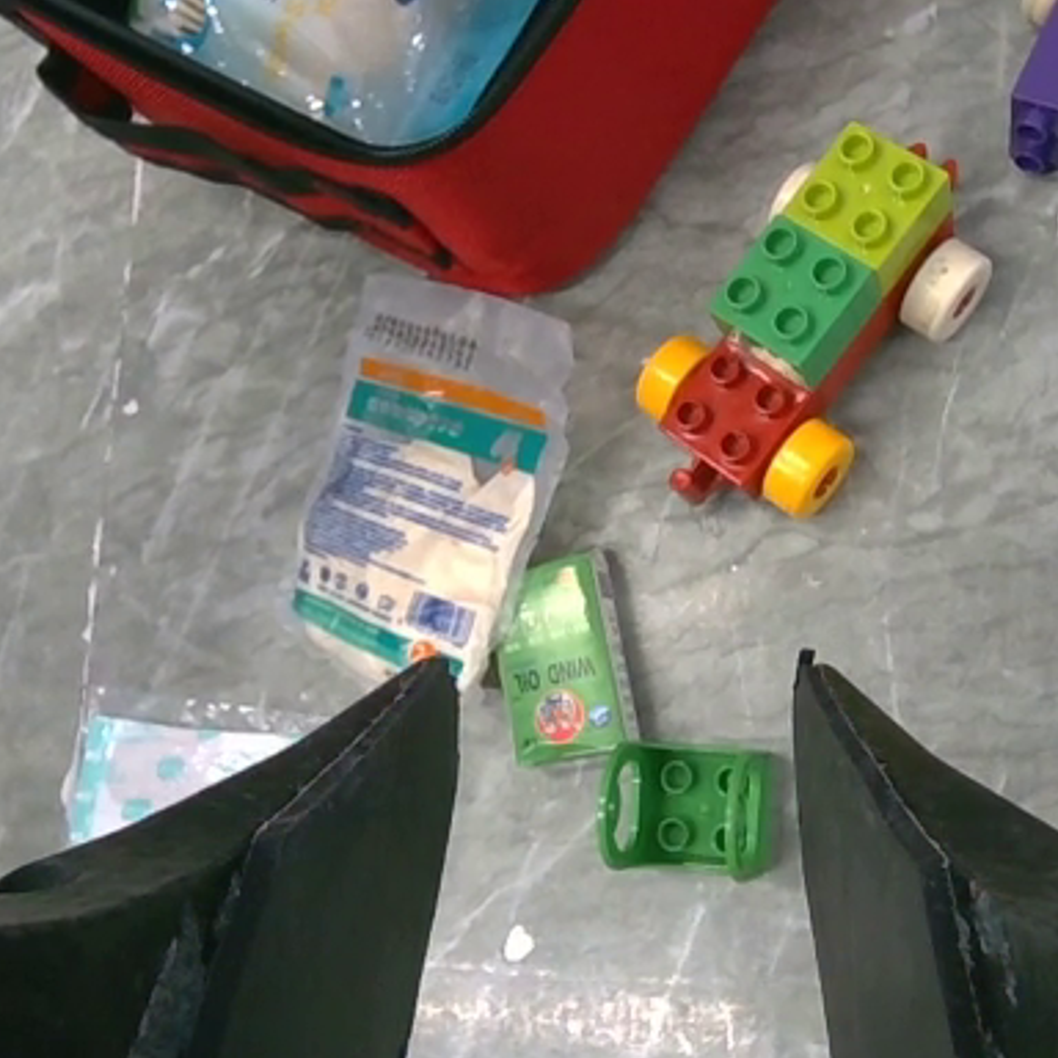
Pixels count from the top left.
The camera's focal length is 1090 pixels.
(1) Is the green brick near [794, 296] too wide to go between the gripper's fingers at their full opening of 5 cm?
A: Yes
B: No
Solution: B
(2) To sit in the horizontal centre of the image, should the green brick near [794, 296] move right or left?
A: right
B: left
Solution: B
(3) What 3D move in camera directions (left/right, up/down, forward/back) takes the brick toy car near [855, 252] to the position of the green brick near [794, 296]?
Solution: 1.5 cm left, then 1.1 cm down, then 0.3 cm forward.
